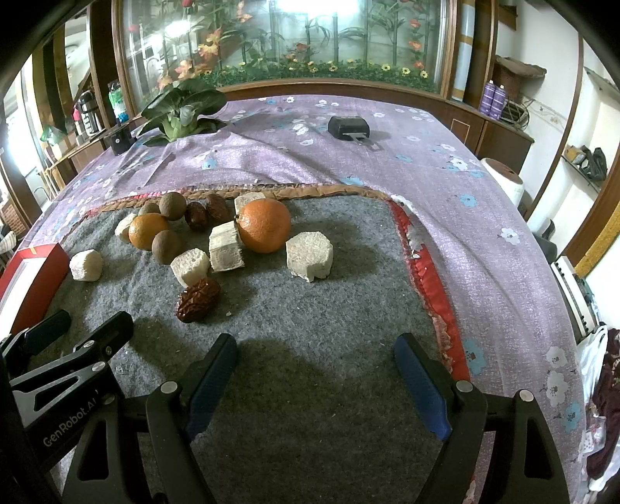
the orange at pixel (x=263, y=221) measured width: 3.2 centimetres
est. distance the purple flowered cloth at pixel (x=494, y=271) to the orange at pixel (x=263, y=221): 17.5 centimetres
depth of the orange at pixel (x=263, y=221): 13.4 centimetres
